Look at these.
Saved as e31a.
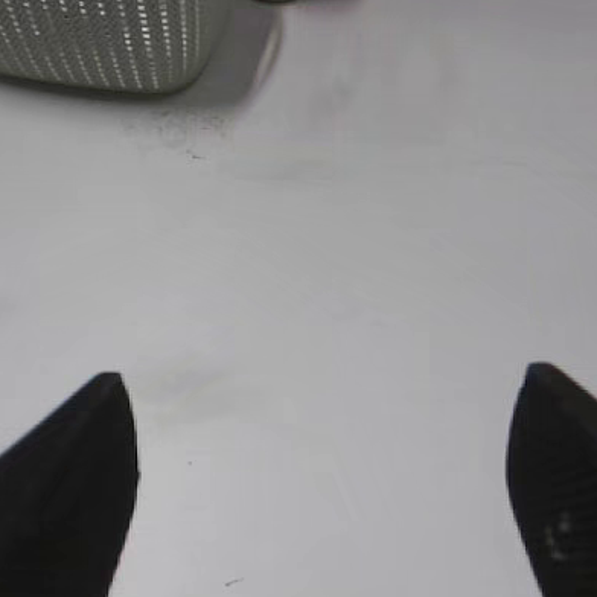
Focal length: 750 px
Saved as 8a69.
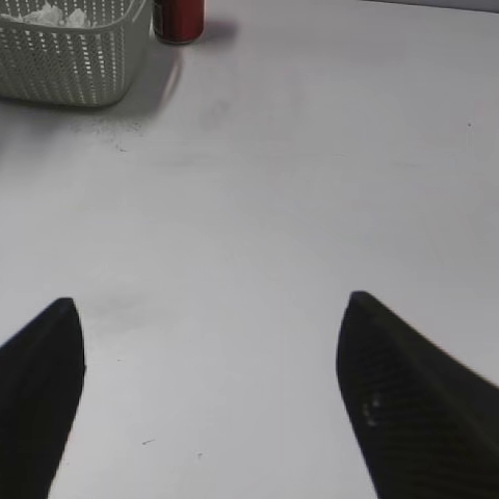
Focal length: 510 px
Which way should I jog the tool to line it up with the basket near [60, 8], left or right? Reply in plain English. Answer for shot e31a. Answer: My answer: left.
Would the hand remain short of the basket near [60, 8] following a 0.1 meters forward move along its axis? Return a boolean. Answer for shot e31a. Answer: true
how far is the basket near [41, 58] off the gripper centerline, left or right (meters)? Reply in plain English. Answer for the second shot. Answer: About 0.132 meters left.
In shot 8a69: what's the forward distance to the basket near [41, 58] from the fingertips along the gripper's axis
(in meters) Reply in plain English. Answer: 0.334 meters forward.
